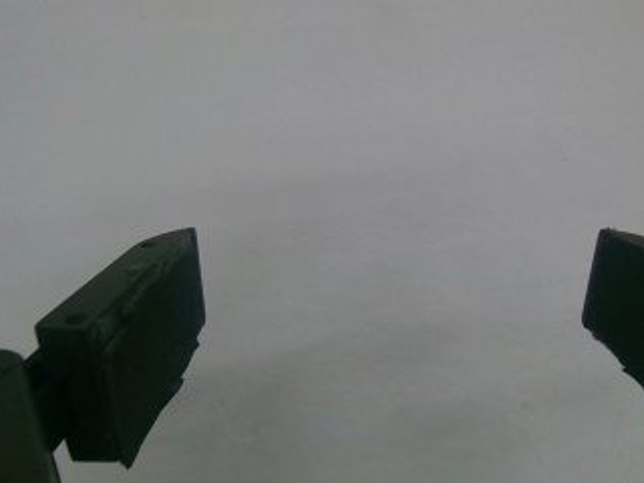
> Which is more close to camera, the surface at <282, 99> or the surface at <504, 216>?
surface at <504, 216>
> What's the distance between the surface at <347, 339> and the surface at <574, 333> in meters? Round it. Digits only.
0.07
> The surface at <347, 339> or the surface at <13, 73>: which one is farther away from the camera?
surface at <13, 73>
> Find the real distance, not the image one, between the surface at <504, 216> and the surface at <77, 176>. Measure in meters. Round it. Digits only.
0.16
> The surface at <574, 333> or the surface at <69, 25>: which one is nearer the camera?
surface at <574, 333>
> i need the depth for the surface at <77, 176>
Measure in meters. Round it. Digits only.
0.16
